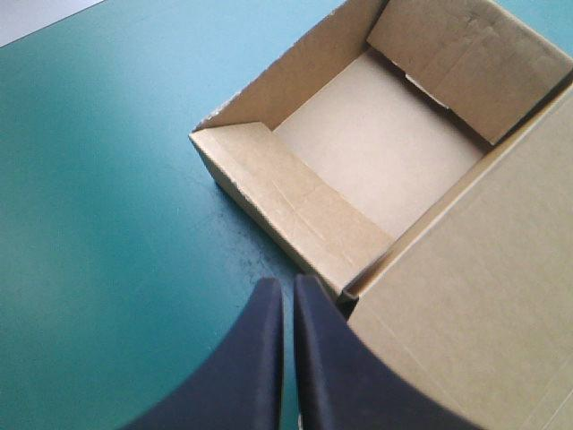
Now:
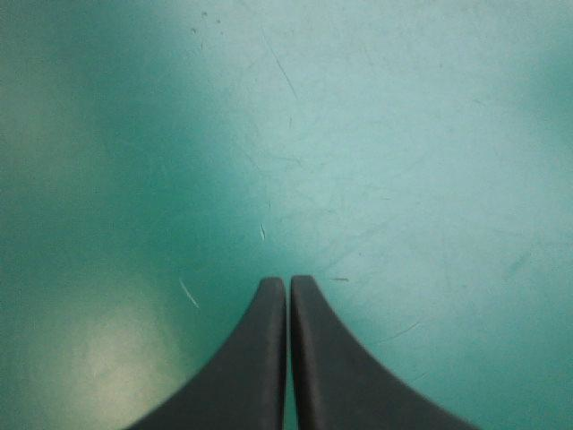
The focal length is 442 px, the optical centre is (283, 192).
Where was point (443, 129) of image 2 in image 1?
hidden
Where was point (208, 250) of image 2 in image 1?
out of view
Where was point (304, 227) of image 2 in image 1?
out of view
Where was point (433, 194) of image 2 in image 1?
out of view
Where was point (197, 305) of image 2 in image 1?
out of view
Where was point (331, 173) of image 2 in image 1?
out of view
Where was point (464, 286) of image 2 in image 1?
out of view
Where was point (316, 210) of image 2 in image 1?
out of view
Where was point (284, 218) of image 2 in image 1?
out of view
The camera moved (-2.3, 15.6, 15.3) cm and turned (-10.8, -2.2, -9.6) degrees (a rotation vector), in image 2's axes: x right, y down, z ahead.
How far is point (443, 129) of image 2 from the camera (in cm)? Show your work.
Same point in image 1: hidden, so can't triangulate
Estimated depth ≈ 25.6 cm
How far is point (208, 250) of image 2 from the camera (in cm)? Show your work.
Same point in image 1: out of view, so can't triangulate
Estimated depth ≈ 24.7 cm
